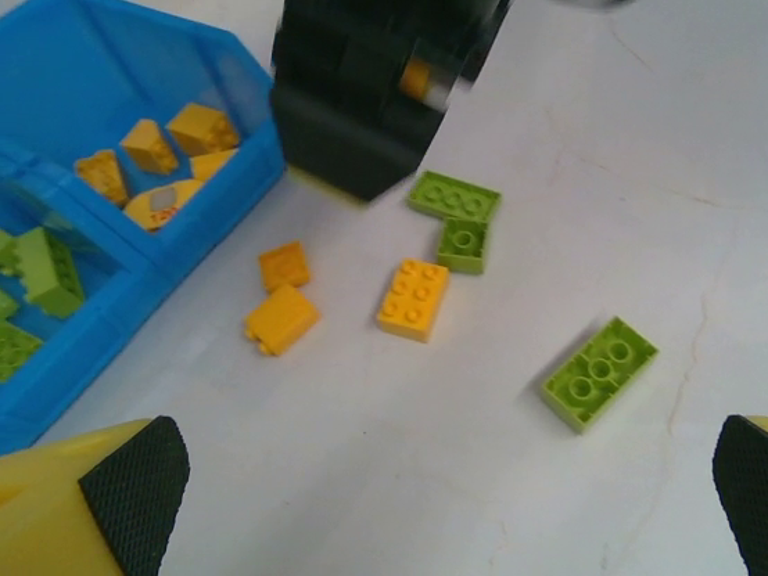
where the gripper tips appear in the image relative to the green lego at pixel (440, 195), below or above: below
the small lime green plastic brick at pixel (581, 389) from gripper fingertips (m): 0.233
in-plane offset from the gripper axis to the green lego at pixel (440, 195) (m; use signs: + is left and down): +0.003, +0.071
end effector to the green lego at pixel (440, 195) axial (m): 0.309
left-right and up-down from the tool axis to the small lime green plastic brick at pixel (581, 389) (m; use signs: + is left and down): -0.078, +0.136
